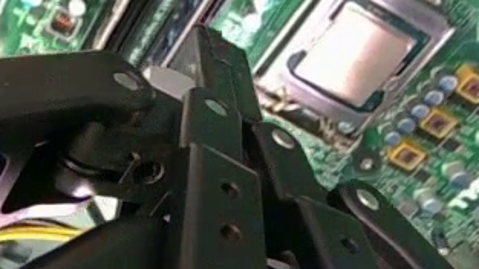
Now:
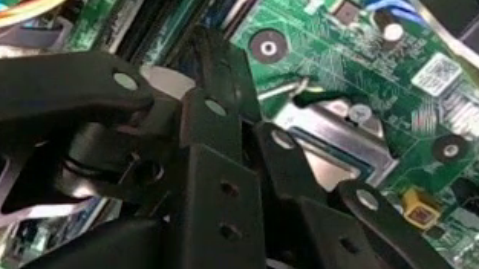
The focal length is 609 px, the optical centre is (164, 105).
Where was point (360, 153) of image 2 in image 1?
[417, 21]
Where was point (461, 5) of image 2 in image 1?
out of view
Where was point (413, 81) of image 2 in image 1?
out of view
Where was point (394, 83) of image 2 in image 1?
out of view
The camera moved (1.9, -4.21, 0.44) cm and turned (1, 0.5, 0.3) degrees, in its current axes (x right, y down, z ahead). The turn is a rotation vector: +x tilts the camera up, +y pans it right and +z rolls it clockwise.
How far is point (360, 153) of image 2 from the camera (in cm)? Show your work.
Match in image 1: (417, 21)
Lens distortion: small
Corrected for the turn = (417, 21) rotated by (-1, -0.5, -0.3) degrees = (410, 31)
Parallax in y = 31 - 153 = -122 px
Pixels from centre = 31 - 105 = -74 px
Depth = (focal length * move down - pixels from centre * move ahead) / parallax = (609 * (-4.21) - (-74) * 0.44) / (-122) = (-2563.89 - (-32.56)) / (-122) = -2531.33 / (-122) = 20.7 cm
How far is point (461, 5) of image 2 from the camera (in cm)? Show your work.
Match in image 1: out of view, so can't triangulate
Estimated depth ≈ 11.9 cm
